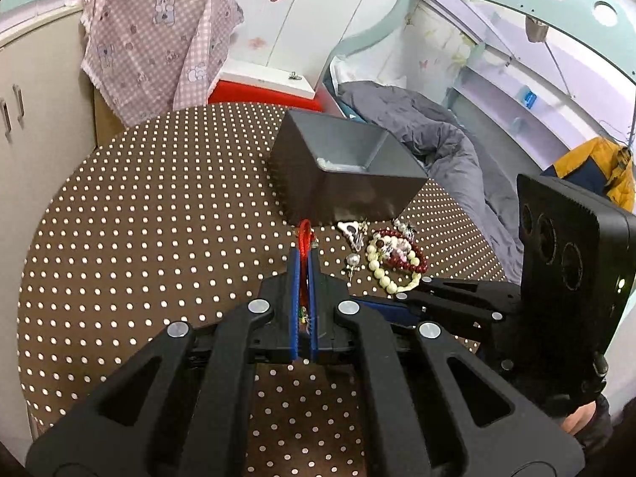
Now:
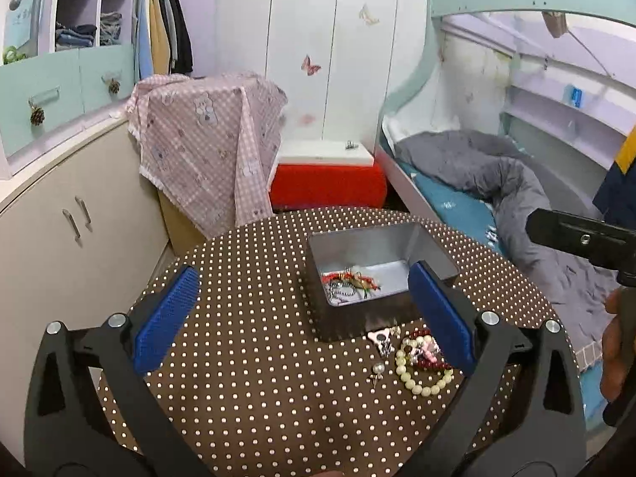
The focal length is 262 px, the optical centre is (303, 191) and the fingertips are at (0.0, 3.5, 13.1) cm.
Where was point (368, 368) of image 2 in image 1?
[341, 260]
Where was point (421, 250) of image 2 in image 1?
[384, 158]
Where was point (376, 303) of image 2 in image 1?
[357, 183]
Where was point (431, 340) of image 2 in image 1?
[398, 240]
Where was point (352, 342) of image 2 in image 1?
[322, 230]
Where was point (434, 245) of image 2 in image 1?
[403, 153]
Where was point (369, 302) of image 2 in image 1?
[355, 178]
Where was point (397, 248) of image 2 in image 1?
[359, 152]
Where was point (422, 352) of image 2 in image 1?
[393, 249]
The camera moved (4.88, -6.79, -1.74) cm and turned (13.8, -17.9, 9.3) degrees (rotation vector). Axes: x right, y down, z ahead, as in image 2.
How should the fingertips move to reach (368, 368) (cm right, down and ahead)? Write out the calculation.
Match in image 1: (341, 260)
Lens distortion: too large to triangulate
Depth by eye ≈ 19.5 cm
Right of the camera ≈ 6.0 cm
Down from the camera ≈ 16.3 cm
Offset = (right, down, depth) - fingertips = (6.0, 16.3, 19.5) - (0.0, 3.5, 13.1) = (6.0, 12.8, 6.4) cm
Between the fingers? no
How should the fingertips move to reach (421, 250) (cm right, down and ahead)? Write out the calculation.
Match in image 1: (384, 158)
Lens distortion: too large to triangulate
Depth by eye ≈ 28.6 cm
Right of the camera ≈ 14.2 cm
Down from the camera ≈ 7.0 cm
Offset = (right, down, depth) - fingertips = (14.2, 7.0, 28.6) - (0.0, 3.5, 13.1) = (14.2, 3.5, 15.5) cm
Between the fingers? no
